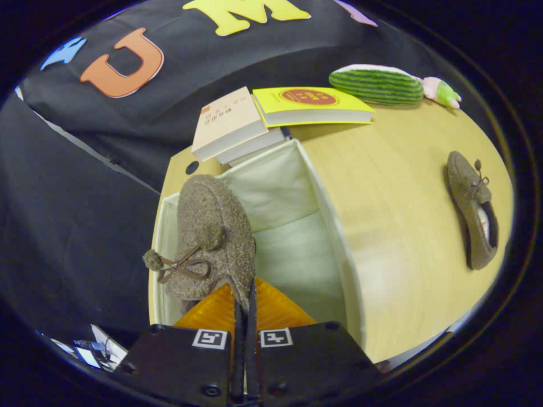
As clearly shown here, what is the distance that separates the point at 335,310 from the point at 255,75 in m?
0.742

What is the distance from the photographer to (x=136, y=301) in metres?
0.550

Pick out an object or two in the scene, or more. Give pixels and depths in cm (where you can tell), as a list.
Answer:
- yellow book (311, 105): 33.9 cm
- green striped plush toy (379, 85)
- wooden table (395, 215): 26.8 cm
- brown fuzzy shoe (214, 237)
- open white storage box (294, 252): 30.2 cm

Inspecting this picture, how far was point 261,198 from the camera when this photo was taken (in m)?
0.249

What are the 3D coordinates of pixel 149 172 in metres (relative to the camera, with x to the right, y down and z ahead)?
(-0.584, -0.182, 0.751)

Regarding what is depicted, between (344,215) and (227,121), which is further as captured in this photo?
(227,121)

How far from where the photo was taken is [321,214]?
1.018ft

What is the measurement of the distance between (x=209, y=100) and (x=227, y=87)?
0.082 metres

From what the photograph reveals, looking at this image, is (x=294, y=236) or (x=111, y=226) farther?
(x=111, y=226)

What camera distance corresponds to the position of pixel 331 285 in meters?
0.254

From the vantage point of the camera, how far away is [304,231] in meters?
0.314

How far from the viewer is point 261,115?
34.3cm

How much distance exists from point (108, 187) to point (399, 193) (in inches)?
38.49

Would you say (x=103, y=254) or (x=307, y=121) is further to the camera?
(x=103, y=254)

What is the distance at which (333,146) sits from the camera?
38.3cm

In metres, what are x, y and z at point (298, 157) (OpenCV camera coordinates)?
(0.030, -0.055, 0.192)

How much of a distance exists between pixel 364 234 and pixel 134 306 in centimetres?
92.4

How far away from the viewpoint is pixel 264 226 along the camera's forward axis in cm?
32.7
